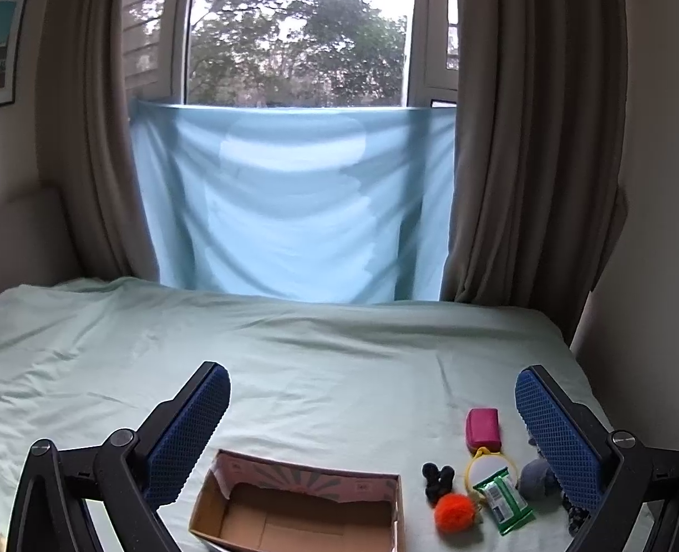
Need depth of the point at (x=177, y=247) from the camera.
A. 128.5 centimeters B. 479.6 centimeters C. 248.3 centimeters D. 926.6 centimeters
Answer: A.
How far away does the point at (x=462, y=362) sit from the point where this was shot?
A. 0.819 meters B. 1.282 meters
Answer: A.
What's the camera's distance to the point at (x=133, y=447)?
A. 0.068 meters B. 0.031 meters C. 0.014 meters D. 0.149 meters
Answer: A.
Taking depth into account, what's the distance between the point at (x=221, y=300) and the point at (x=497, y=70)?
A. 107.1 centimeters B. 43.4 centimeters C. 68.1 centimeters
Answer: A.
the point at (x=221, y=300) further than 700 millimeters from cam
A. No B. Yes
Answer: B.
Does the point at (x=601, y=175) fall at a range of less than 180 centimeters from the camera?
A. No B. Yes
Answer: B.
